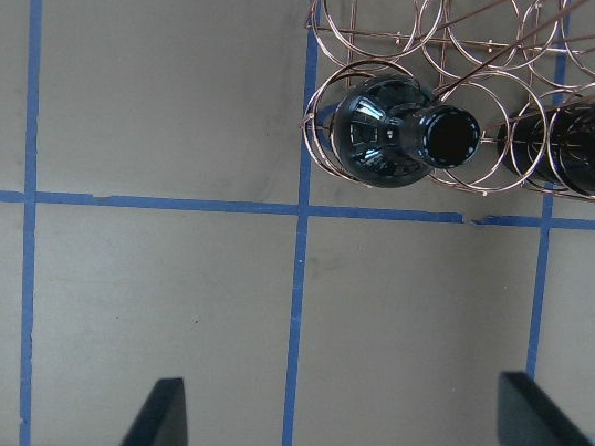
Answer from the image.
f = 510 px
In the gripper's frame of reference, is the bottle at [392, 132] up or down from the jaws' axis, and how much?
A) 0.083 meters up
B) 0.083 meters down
A
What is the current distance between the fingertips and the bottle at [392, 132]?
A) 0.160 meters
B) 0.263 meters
A
